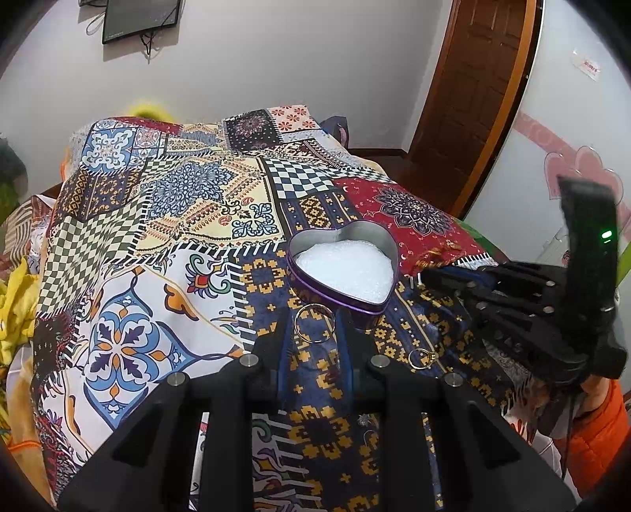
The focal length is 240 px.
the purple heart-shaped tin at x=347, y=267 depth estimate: 8.1 in
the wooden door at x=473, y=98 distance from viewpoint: 47.6 in
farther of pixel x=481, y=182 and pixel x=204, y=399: Pixel x=481, y=182
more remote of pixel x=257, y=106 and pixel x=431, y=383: Pixel x=257, y=106
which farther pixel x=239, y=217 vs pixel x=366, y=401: Pixel x=239, y=217
